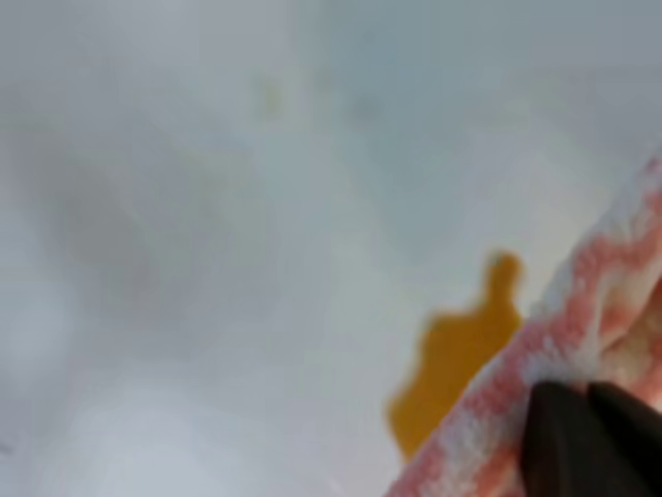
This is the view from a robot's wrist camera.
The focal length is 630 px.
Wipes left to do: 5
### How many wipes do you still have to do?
5 wipes

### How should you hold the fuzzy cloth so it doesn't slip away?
Pinch a thick fold firmly.

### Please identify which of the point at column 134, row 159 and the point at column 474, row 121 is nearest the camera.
The point at column 474, row 121.

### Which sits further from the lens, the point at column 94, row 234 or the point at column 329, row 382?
The point at column 94, row 234.

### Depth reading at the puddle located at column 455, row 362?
274 mm.

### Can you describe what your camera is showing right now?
A blurry close view of a pale, whitish-grey surface with an orange-brown patch on it, and a fuzzy pink-and-white cloth beside dark gripper tips in the lower right.

